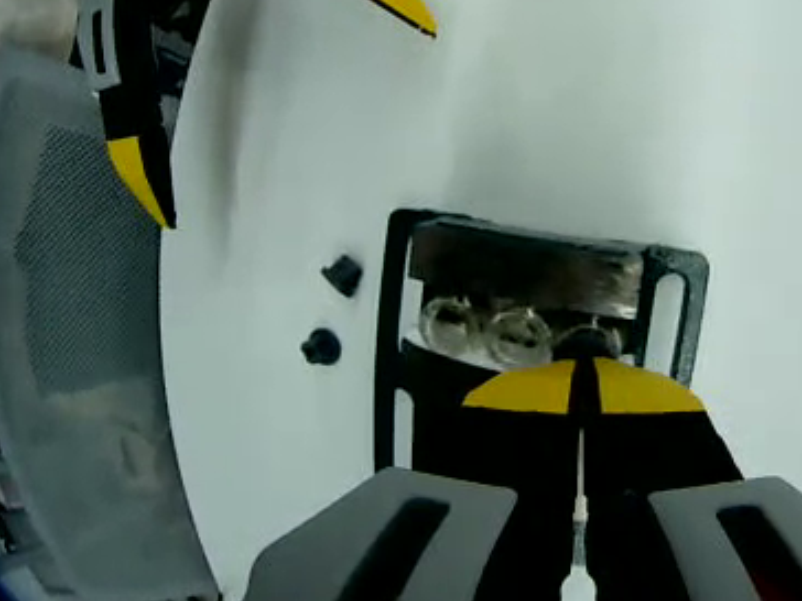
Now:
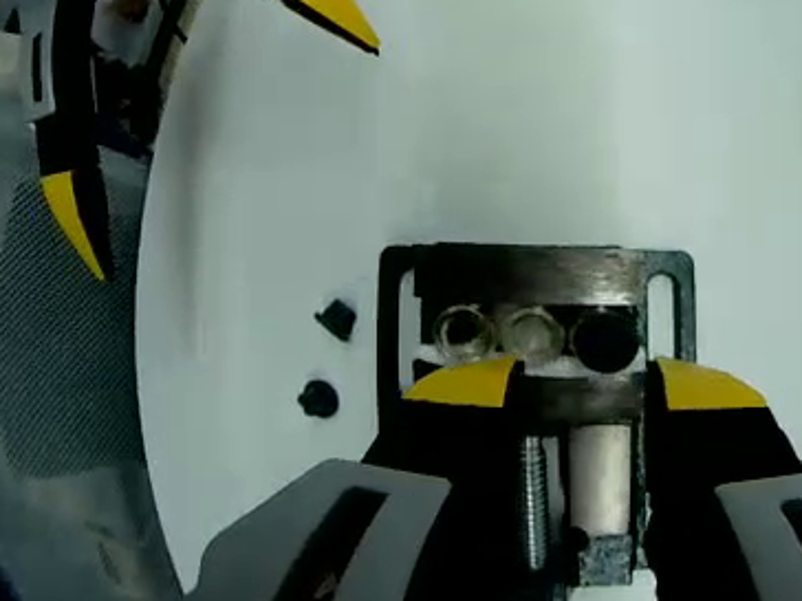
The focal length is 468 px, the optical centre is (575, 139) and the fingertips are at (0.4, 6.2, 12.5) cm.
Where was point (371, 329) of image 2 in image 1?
[375, 286]
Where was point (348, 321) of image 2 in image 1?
[354, 277]
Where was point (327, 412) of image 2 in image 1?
[329, 361]
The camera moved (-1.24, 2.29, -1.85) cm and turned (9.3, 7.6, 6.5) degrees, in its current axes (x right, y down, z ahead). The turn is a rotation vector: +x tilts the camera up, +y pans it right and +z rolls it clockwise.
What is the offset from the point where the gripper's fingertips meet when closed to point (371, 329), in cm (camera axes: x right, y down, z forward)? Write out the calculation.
Same point in image 1: (375, 286)
Lens distortion: significant, but it mostly cancels in the depth
Corrected for the turn = (375, 286) rotated by (-9.3, -7.6, -6.5) degrees = (304, 419)
Disparity in y = 419 - 329 = 90 px
Pixels from centre = 419 - 139 = 280 px
Depth = (focal length * move down - pixels from centre * move ahead) / disparity = (468 * 2.29 - 280 * (-1.85)) / 90 = (1071.72 - (-518)) / 90 = 1589.72 / 90 = 17.7 cm
Right of the camera ≈ -8.8 cm
Down from the camera ≈ 8.2 cm
Offset = (right, down, depth) - fingertips = (-8.8, 8.2, 17.7) - (0.4, 6.2, 12.5) = (-9.2, 2.0, 5.2) cm
Between the fingers? no
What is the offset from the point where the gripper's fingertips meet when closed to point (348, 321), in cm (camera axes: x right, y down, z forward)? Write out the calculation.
Same point in image 1: (354, 277)
Lens distortion: significant, but it mostly cancels in the depth
Corrected for the turn = (354, 277) rotated by (-9.3, -7.6, -6.5) degrees = (277, 412)
Disparity in y = 412 - 321 = 91 px
Pixels from centre = 412 - 139 = 273 px
Depth = (focal length * move down - pixels from centre * move ahead) / disparity = (468 * 2.29 - 273 * (-1.85)) / 91 = (1071.72 - (-505.05)) / 91 = 1576.77 / 91 = 17.3 cm
Right of the camera ≈ -9.7 cm
Down from the camera ≈ 7.9 cm
Offset = (right, down, depth) - fingertips = (-9.7, 7.9, 17.3) - (0.4, 6.2, 12.5) = (-10.1, 1.7, 4.8) cm
Between the fingers? no
